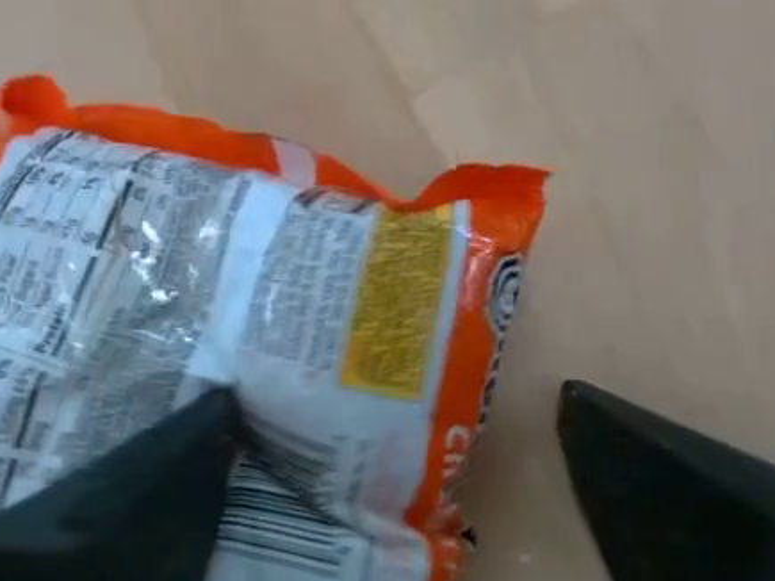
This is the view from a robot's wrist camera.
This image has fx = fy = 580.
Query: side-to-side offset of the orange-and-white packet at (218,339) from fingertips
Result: 3.0 centimetres left
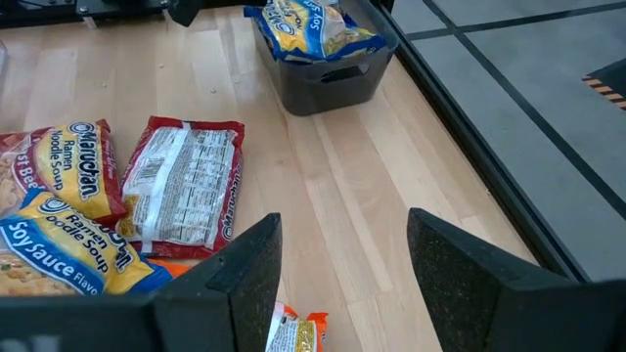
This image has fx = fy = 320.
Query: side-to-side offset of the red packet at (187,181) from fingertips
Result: 12.8 centimetres left
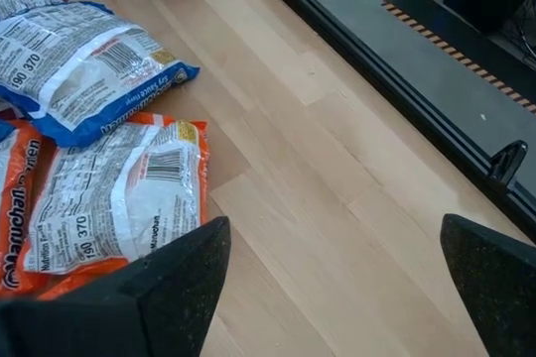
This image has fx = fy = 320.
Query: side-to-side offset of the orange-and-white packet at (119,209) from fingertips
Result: 12.2 centimetres left
